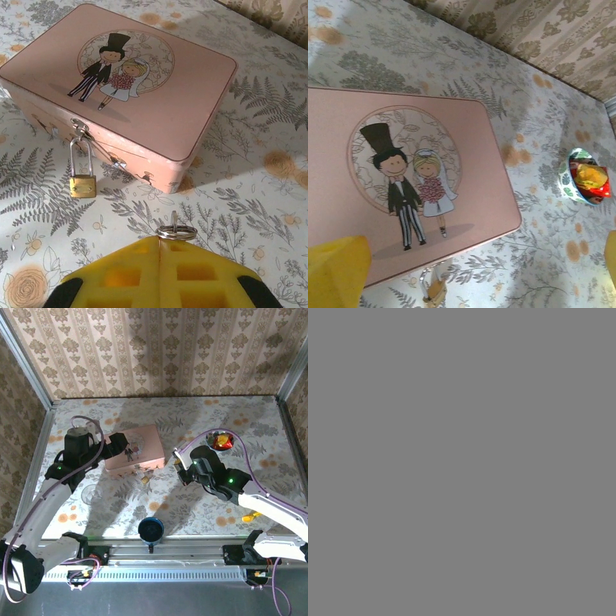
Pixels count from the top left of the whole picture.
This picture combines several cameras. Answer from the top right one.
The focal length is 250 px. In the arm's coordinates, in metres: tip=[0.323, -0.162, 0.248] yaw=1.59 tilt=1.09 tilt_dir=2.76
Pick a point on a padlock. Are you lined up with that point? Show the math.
Padlock: at (434, 292)
Where the gripper would land, going straight down: (376, 270)
Error right in the image ~ 0.083 m
Error up in the image ~ -0.015 m
Image right, in the arm's axes = (cos(yaw), sin(yaw)) = (cos(1.59), sin(1.59)) = (-0.019, 1.000)
Image up, in the arm's axes = (-sin(yaw), cos(yaw)) = (-1.000, -0.019)
Move = error right * image right + error up * image up = 0.083 * (-0.019, 1.000) + (-0.015) * (-1.000, -0.019) = (0.013, 0.083) m
New position = tip + move = (0.323, -0.162) + (0.013, 0.083) = (0.336, -0.079) m
Distance to move = sqrt(0.013**2 + 0.083**2) = 0.084 m
Lined up (within 0.02 m)? 0.084 >= 0.02, so no
